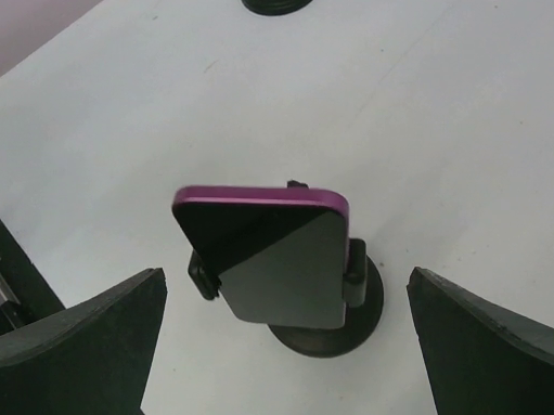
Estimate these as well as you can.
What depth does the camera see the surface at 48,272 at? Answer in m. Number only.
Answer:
0.458
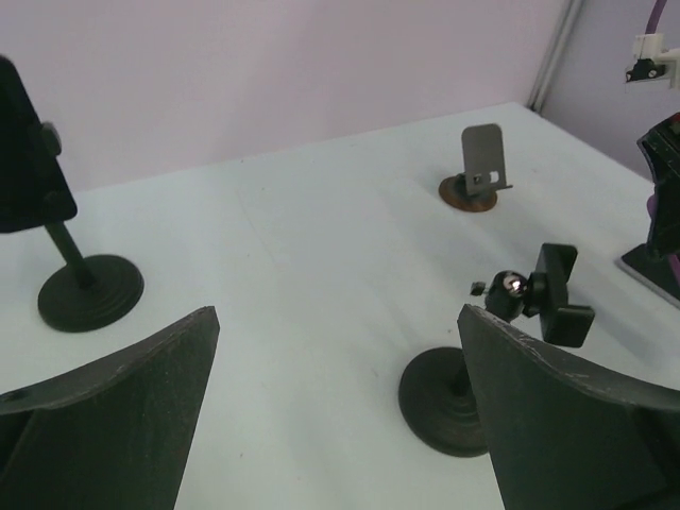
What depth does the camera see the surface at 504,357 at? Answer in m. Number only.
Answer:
0.108
